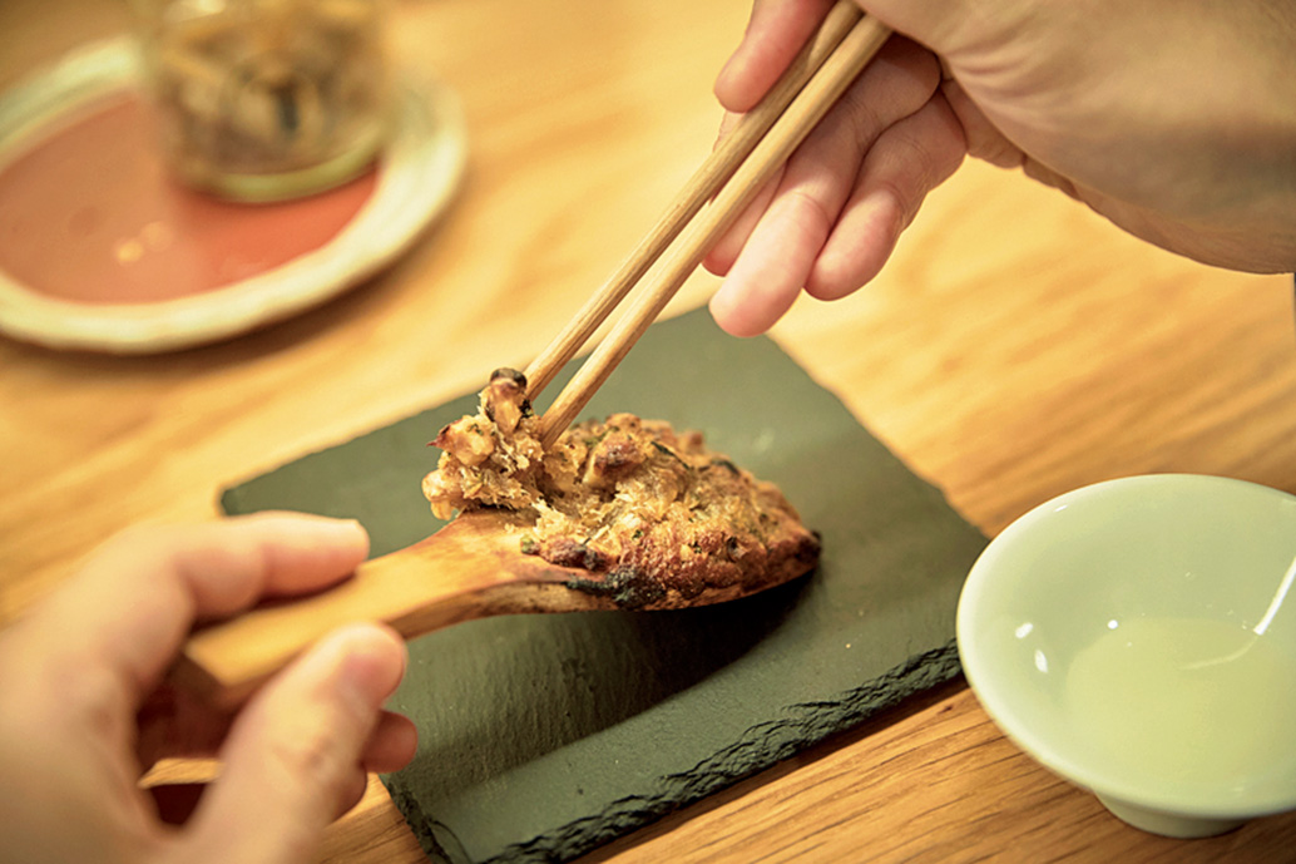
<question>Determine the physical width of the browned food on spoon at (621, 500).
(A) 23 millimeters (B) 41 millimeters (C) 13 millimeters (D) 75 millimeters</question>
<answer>(B)</answer>
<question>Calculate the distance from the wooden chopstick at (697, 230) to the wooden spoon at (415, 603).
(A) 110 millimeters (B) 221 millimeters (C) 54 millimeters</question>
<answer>(A)</answer>
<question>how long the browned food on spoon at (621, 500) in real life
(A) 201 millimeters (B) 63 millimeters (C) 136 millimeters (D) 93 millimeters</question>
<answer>(D)</answer>
